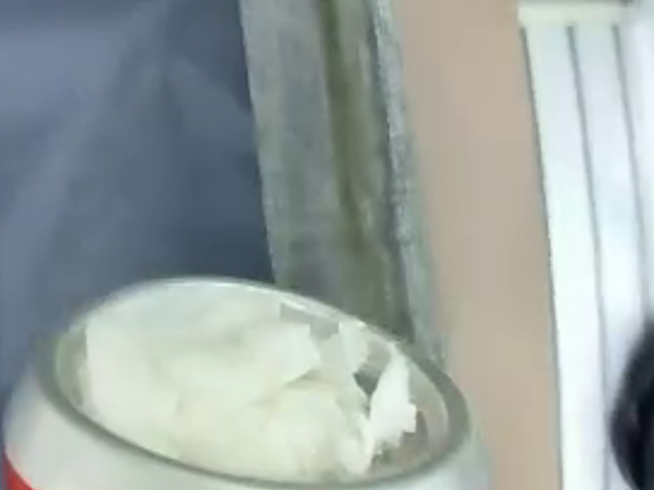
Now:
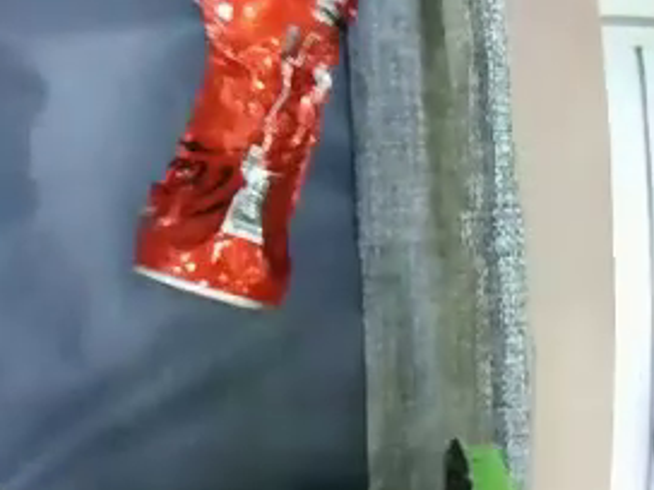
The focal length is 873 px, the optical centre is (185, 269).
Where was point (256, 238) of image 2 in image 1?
moved
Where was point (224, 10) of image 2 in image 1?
moved
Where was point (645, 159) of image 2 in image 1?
[583, 141]
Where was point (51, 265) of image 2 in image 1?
out of view
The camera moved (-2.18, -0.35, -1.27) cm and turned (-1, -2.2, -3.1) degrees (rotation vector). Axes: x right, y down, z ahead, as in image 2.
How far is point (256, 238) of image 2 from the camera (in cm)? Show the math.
Same point in image 1: it moved, so can't triangulate
Depth ≈ 26.6 cm
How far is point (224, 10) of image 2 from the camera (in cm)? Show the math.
Same point in image 1: it moved, so can't triangulate
Depth ≈ 27.2 cm
